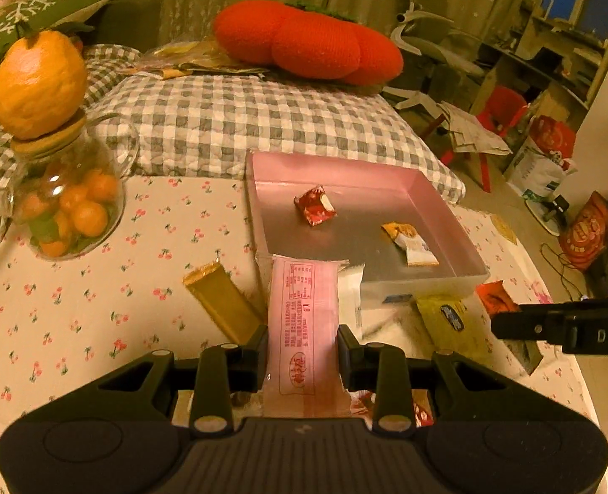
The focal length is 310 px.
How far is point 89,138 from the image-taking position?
9.93 inches

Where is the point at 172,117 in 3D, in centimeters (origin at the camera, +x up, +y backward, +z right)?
(16.7, -35.2, -16.8)

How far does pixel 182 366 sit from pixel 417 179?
1.452 feet

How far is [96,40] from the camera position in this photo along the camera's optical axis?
51.3cm

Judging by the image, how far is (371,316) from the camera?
0.974 ft

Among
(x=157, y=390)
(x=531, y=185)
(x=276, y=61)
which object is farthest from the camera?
(x=531, y=185)

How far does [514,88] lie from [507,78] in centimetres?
9.4

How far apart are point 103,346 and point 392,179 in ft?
1.383

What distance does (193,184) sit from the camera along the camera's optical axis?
0.370m

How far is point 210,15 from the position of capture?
4.783 feet

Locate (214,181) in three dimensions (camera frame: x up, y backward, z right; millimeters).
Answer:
(85, -382, -113)

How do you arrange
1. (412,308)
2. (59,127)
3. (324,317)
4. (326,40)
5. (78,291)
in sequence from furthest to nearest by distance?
1. (326,40)
2. (412,308)
3. (78,291)
4. (59,127)
5. (324,317)

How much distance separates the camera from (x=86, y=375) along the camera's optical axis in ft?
0.639

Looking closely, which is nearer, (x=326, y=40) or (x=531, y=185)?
(x=326, y=40)

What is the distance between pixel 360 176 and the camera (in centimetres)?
43.1

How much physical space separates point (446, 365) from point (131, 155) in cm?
39.4

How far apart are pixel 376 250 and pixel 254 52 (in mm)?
376

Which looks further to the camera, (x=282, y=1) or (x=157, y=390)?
(x=282, y=1)

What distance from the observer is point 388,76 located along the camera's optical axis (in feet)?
1.704

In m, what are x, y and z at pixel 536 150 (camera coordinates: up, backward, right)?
(0.527, -1.257, 1.230)

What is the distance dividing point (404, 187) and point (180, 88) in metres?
0.377

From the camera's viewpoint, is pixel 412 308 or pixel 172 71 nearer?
pixel 412 308

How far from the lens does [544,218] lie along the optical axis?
1340 millimetres
